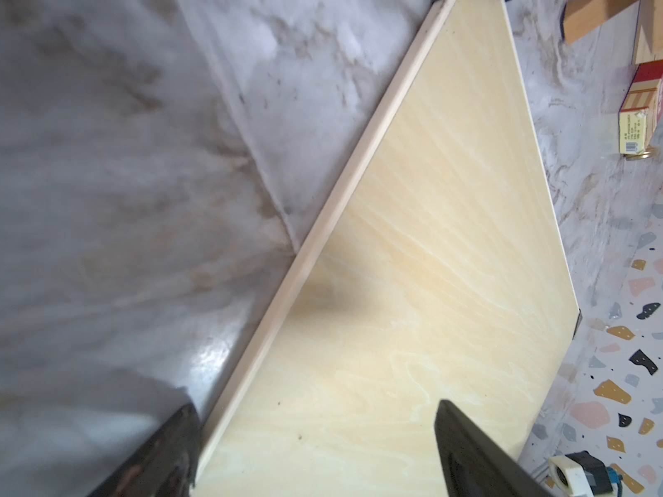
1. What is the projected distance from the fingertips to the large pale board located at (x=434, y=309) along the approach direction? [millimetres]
~71 millimetres
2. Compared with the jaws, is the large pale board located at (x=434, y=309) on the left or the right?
right
